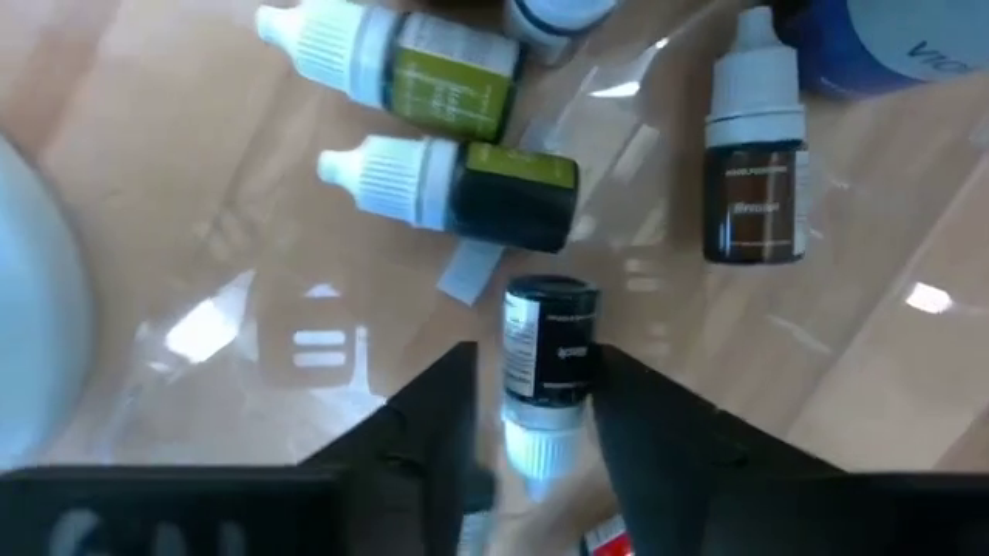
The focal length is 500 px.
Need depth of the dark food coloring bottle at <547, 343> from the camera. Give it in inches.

4 in

